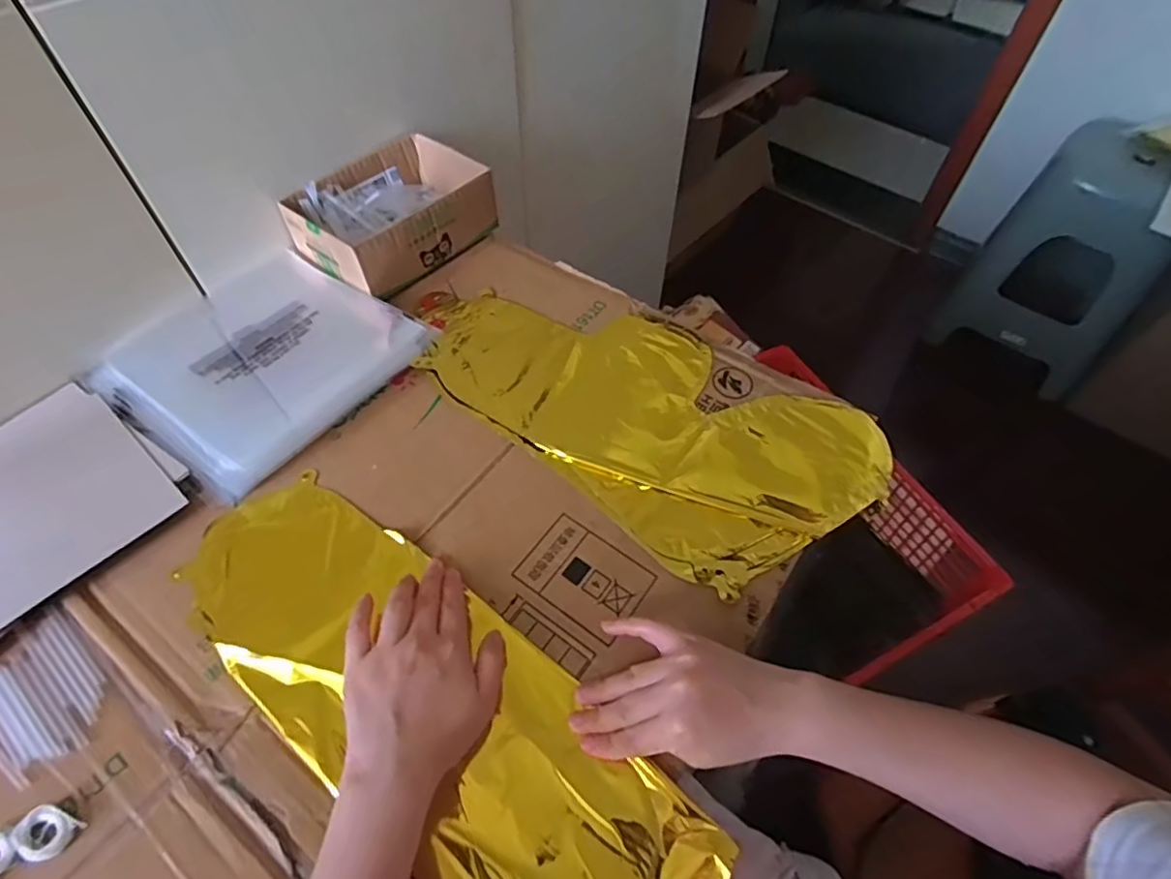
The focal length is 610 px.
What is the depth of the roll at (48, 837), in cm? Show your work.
Endpoints: (66, 810), (19, 857)
True size ≈ 3.8 cm
Apparent size = √((66 − 19)² + (857 − 810)²) = 66 px
Distance from the camera = focal length × true size / apparent size = 610 × 3.8 / 66 = 35.1 cm
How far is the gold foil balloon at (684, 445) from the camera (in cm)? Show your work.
Endpoints: (427, 315), (844, 524)
True size ≈ 42.2 cm
Apparent size = √((844 − 427)² + (524 − 315)²) = 466 px
Distance from the camera = focal length × true size / apparent size = 610 × 42.2 / 466 = 55.2 cm
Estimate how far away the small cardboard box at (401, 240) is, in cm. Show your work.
Endpoints: (311, 263), (486, 166)
True size ≈ 21.3 cm
Apparent size = √((486 − 311)² + (263 − 166)²) = 200 px
Distance from the camera = focal length × true size / apparent size = 610 × 21.3 / 200 = 65.0 cm
